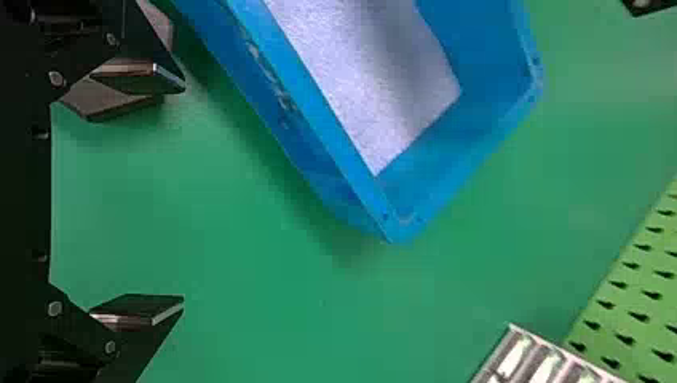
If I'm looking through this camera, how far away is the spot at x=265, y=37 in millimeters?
It's about 205 mm away.
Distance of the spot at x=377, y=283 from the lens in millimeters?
Its depth is about 407 mm.
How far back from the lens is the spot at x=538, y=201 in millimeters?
That's 531 mm.
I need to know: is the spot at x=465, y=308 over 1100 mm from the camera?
no
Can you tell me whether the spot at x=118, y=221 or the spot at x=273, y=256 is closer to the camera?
That would be the spot at x=118, y=221.
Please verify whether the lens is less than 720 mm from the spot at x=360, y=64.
yes
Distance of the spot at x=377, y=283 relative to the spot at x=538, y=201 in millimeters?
Around 306 mm.
